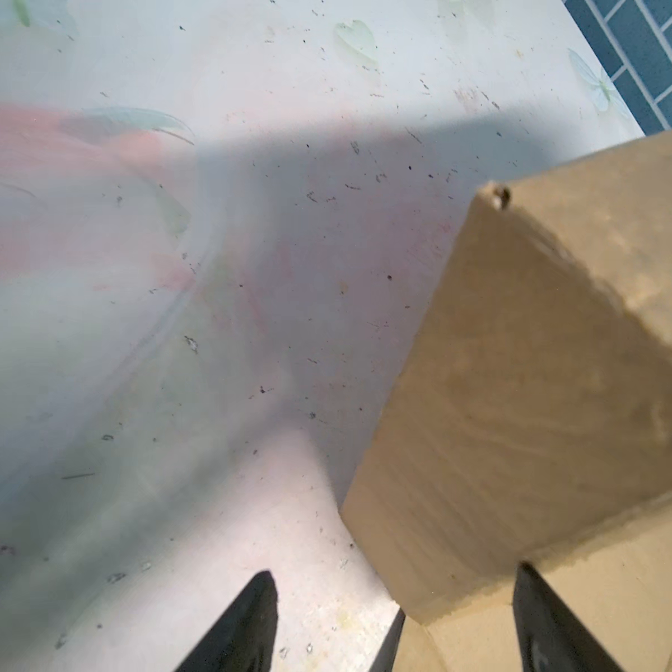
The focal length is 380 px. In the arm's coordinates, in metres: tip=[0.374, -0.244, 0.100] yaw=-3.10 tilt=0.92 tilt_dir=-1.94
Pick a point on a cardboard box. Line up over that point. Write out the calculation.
Cardboard box: pixel (617, 330)
Going straight down, the gripper lands at: (293, 555)
Error right in the image: about 0.006 m
Error up in the image: about 0.039 m
Image right, in the arm's axes = (cos(yaw), sin(yaw)) = (cos(-3.10), sin(-3.10)) = (-0.999, -0.042)
Image up, in the arm's axes = (-sin(yaw), cos(yaw)) = (0.042, -0.999)
Move = error right * image right + error up * image up = 0.006 * (-0.999, -0.042) + 0.039 * (0.042, -0.999) = (-0.004, -0.039) m
New position = tip + move = (0.374, -0.244) + (-0.004, -0.039) = (0.370, -0.283) m
Distance to move = sqrt((-0.004)^2 + (-0.039)^2) = 0.039 m
Lined up before moving (within 0.02 m)? 0.039 >= 0.02, so no
